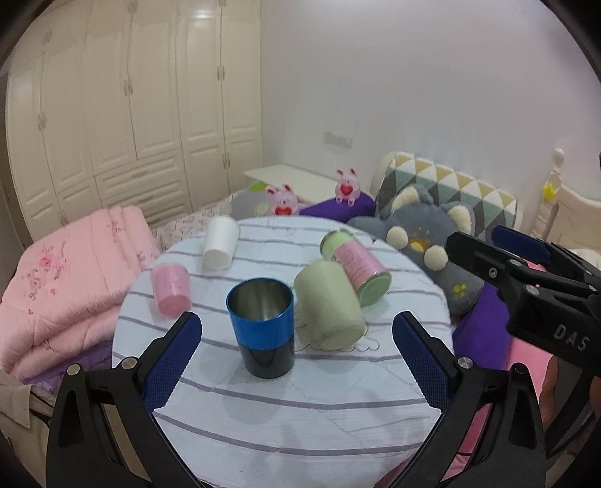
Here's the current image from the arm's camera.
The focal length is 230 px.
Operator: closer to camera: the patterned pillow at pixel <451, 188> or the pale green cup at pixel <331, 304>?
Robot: That's the pale green cup.
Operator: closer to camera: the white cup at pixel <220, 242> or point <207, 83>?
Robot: That's the white cup at pixel <220, 242>.
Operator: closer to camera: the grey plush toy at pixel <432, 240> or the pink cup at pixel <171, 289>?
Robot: That's the pink cup.
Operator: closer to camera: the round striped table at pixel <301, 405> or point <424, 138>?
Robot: That's the round striped table at pixel <301, 405>.
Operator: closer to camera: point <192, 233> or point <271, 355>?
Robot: That's point <271, 355>.
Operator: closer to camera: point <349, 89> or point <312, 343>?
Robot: That's point <312, 343>.
